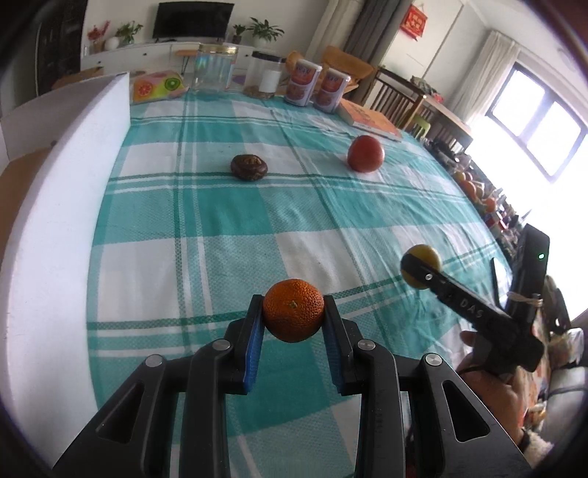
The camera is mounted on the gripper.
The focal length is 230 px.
Please tell me whether point (264, 374) or point (301, 339) is farther from the camera. Use a full sentence.
Comparing point (301, 339) and point (264, 374), the more distant object is point (264, 374).
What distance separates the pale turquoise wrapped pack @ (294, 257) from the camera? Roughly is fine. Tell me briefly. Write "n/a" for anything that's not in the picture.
n/a
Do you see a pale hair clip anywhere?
No
Compare the small orange @ (293, 315) with point (191, 82): which one is closer to the camera? Use a full sentence. Write "n/a" for anything that's not in the picture.
Between the small orange @ (293, 315) and point (191, 82), the one more in the foreground is the small orange @ (293, 315).
